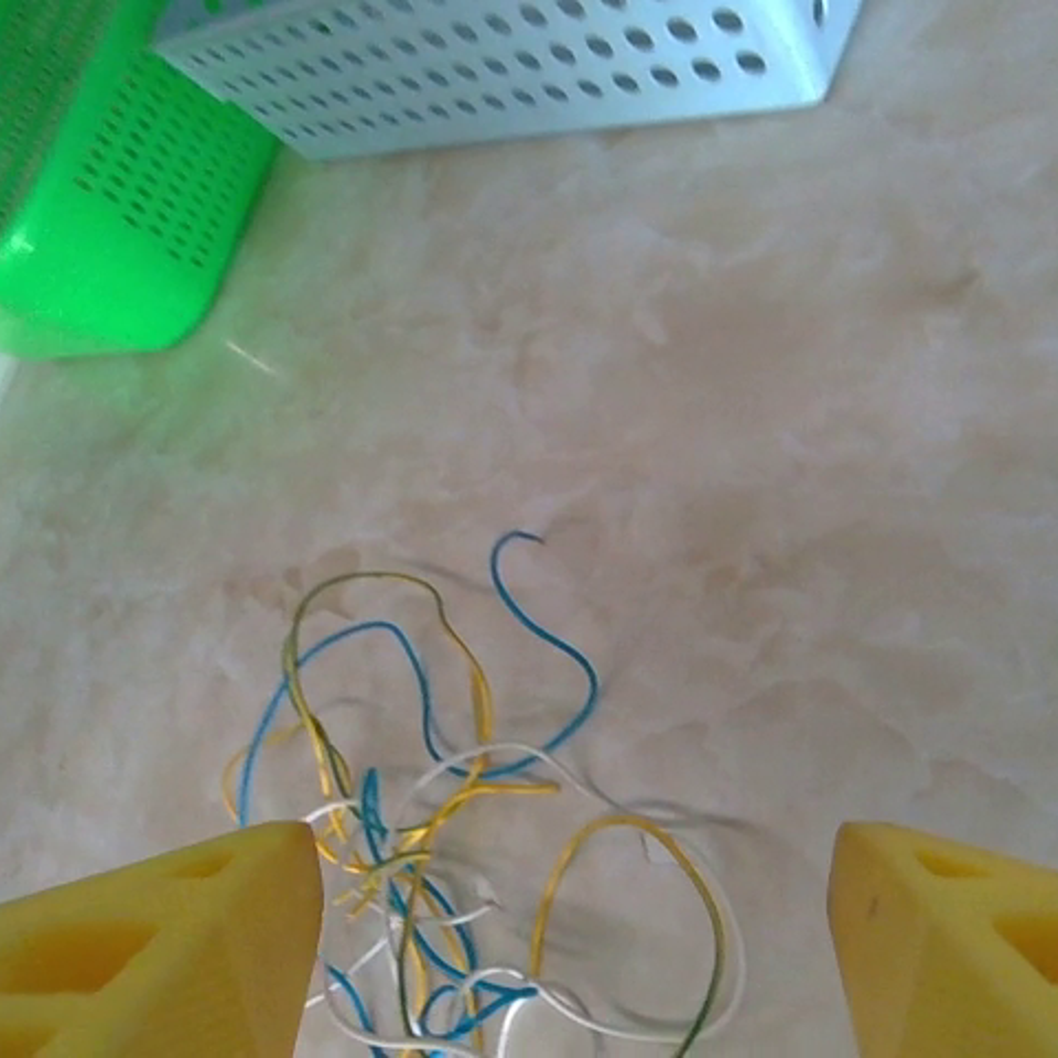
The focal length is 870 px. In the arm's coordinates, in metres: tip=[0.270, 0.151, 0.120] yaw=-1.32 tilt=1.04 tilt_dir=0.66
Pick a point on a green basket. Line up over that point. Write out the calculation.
Green basket: at (58, 208)
Spot straight below the gripper: (872, 910)
Error right in the picture ≈ -0.249 m
Error up in the picture ≈ 0.257 m
Picture right, in the arm's axes = (cos(yaw), sin(yaw)) = (cos(-1.32), sin(-1.32)) = (0.248, -0.969)
Picture up, in the arm's axes = (-sin(yaw), cos(yaw)) = (0.969, 0.248)
Move = error right · picture right + error up · picture up = -0.249 · (0.248, -0.969) + 0.257 · (0.969, 0.248) = (0.187, 0.305) m
Target = tip + move = (0.270, 0.151) + (0.187, 0.305) = (0.457, 0.456) m
Length of the move = √(0.187² + 0.305²) = 0.358 m
Lined up already (within 0.02 m)? 0.358 ≥ 0.02, so no
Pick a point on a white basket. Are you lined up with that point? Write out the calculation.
White basket: at (347, 78)
Spot straight below the gripper: (872, 910)
Error right in the picture ≈ -0.135 m
Error up in the picture ≈ 0.291 m
Picture right, in the arm's axes = (cos(yaw), sin(yaw)) = (cos(-1.32), sin(-1.32)) = (0.248, -0.969)
Picture up, in the arm's axes = (-sin(yaw), cos(yaw)) = (0.969, 0.248)
Move = error right · picture right + error up · picture up = -0.135 · (0.248, -0.969) + 0.291 · (0.969, 0.248) = (0.248, 0.203) m
Target = tip + move = (0.270, 0.151) + (0.248, 0.203) = (0.518, 0.354) m
Length of the move = √(0.248² + 0.203²) = 0.320 m
Lined up (within 0.02 m)? 0.320 ≥ 0.02, so no
